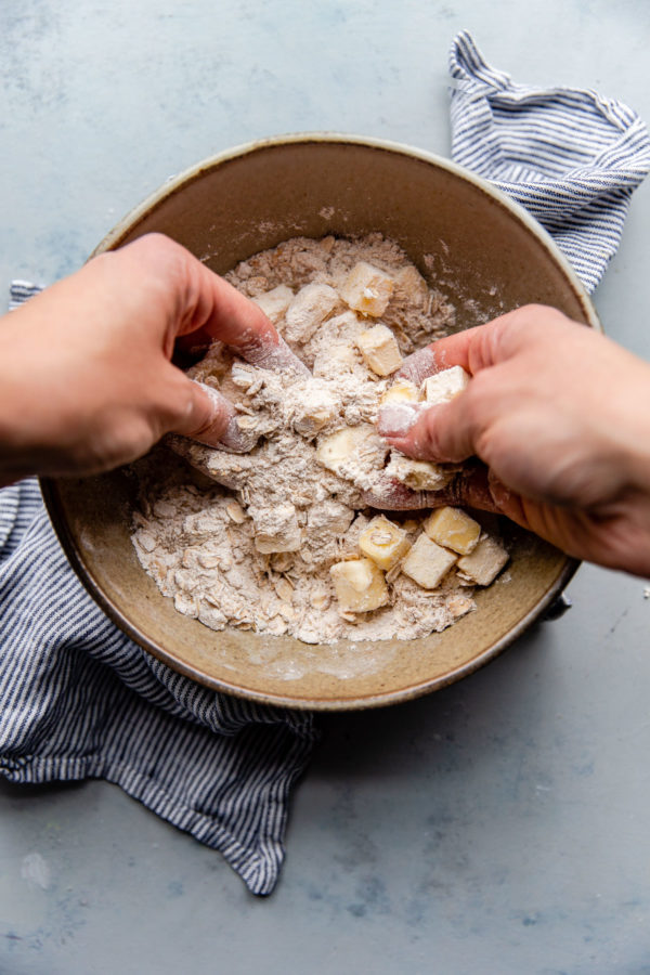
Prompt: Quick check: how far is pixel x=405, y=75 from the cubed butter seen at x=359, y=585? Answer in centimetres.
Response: 29.6cm

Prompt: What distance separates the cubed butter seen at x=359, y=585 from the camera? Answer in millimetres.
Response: 539mm

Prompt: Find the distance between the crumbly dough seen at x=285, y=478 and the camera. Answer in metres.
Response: 0.539m

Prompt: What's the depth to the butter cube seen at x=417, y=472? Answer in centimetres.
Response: 52.1cm

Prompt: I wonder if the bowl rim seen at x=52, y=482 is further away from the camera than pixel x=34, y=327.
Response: yes

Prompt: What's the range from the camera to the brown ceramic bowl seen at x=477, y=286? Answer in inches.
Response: 22.2in

